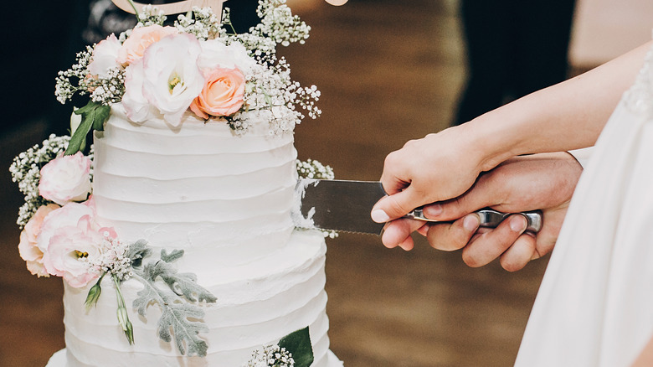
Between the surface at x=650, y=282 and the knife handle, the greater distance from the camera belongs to the knife handle.
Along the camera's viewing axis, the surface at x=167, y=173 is 79.6 cm out.
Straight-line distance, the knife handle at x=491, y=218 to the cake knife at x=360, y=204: 12.8 cm.
